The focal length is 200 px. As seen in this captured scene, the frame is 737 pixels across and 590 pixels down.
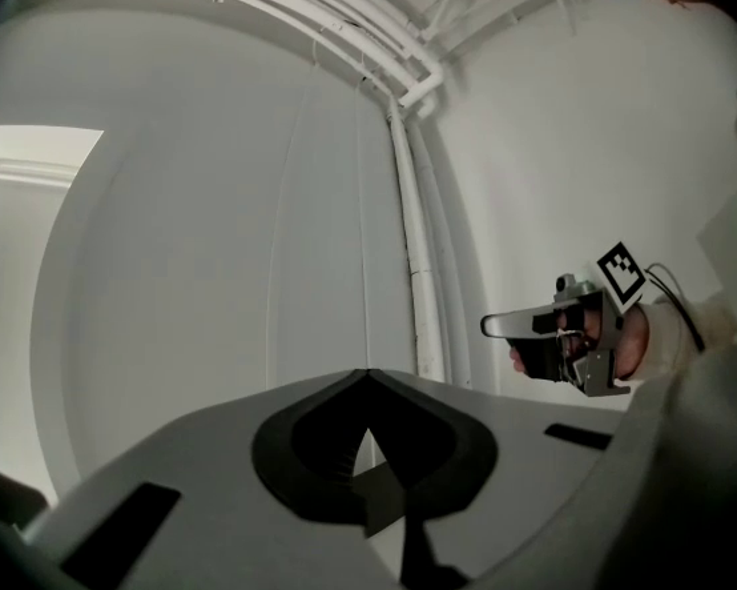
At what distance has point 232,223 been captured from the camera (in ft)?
1.306

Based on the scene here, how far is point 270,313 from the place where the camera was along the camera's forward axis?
0.440 m

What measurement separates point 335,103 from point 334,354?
1132 mm

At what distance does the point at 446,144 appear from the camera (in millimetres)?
972

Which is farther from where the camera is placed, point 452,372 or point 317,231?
point 452,372

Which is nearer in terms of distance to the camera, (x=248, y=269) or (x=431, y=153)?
(x=248, y=269)

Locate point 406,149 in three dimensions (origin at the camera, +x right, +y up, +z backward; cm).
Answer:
(21.4, 79.7, -93.6)

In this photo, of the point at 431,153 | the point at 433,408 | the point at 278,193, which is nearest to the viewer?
the point at 433,408

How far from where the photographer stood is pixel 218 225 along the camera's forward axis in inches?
14.78

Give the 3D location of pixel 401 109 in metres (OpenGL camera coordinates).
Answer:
(0.238, 1.302, -1.077)

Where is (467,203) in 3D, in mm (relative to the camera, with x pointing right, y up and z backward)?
(502, 455, -888)

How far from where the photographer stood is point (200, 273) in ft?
1.120

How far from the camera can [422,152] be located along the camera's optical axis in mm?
1019

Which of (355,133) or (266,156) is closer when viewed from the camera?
(266,156)

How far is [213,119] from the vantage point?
14.01 inches

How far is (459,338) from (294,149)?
3.211 feet

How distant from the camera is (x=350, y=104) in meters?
0.821

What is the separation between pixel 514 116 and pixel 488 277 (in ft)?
3.125

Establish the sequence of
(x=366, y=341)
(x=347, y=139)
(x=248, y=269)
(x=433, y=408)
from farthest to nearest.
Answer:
1. (x=347, y=139)
2. (x=366, y=341)
3. (x=248, y=269)
4. (x=433, y=408)

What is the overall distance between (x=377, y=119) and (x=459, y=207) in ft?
2.487

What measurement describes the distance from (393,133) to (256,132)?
33.71 inches

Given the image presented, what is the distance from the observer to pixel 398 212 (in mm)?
878

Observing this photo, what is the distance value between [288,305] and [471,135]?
1.294m
